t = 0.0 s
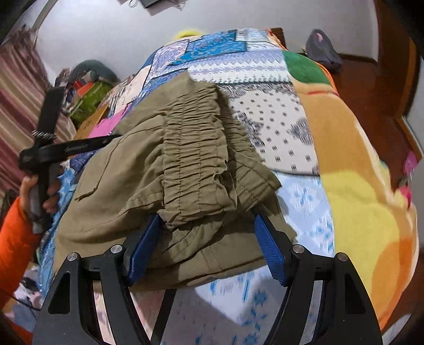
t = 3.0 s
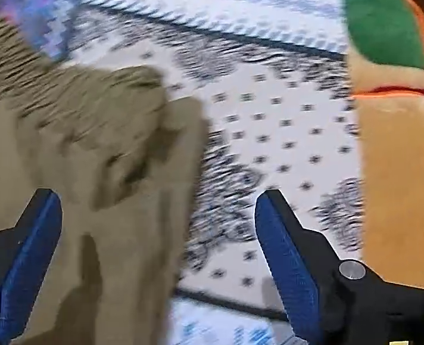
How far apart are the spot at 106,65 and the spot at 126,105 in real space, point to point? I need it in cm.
9.4 cm or so.
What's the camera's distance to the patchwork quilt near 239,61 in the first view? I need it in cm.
30.3 cm.
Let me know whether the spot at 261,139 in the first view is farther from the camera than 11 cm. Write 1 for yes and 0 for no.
1
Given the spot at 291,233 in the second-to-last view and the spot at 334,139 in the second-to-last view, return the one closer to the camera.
The closer one is the spot at 291,233 in the second-to-last view.
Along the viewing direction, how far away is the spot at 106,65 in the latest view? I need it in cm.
Approximately 26.6 cm.
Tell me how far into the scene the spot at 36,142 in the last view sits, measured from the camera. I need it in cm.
Roughly 16.6 cm.
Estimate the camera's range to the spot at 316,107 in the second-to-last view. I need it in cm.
Roughly 20.0 cm.
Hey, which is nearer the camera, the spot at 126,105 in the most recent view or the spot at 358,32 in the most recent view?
The closer one is the spot at 126,105 in the most recent view.
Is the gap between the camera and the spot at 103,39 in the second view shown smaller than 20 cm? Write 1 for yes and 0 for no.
0
